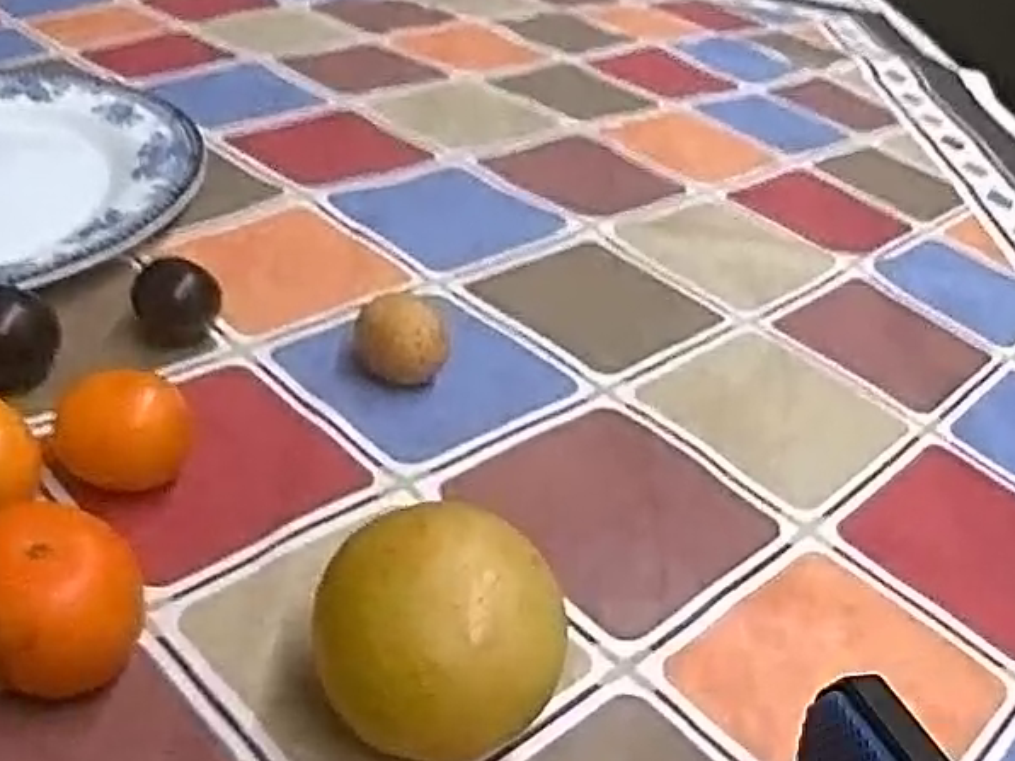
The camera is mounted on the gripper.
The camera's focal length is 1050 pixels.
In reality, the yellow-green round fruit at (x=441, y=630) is 4.7 centimeters wide.
